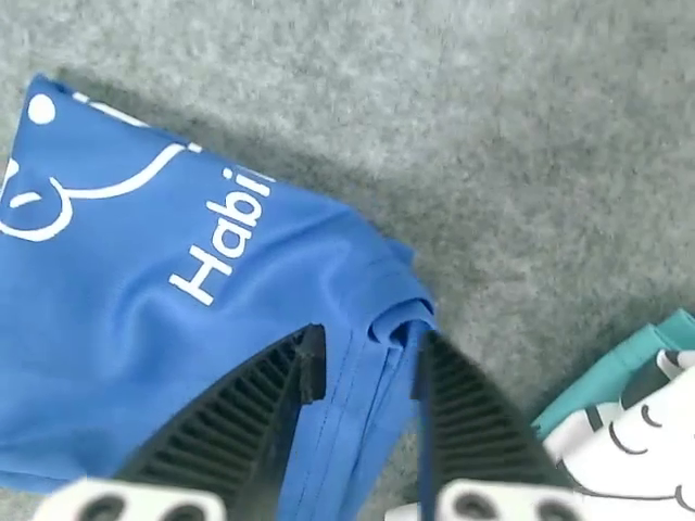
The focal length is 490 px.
How much more distant than the blue shirt at (142, 305) is the point at (411, 467)? Reply in plain English. Answer: Something like 2.0 inches.
Is the point at (329, 469) nearer to the camera than the point at (456, 440), or the other way round? Reply in plain English. Answer: The point at (456, 440), it seems.
How far is the blue shirt at (142, 305) from the point at (76, 86)? Reply in plain English. Answer: approx 3.5 inches
How far from the camera would you say the point at (13, 67) is? Reply in plain English. Answer: 7.5 inches.
What's the distance between the point at (279, 122) and the point at (456, 440)? Reply in plain English. Answer: The distance is about 5.9 inches.
Is the camera more than 20 inches away from the point at (279, 122)? Answer: No.
Find the distance between the point at (652, 258) and the camera. Reply in plain English. Answer: 8.7 inches, roughly.
From the camera, how far is the point at (76, 86)? Reply in plain English. Answer: About 7.6 inches from the camera.
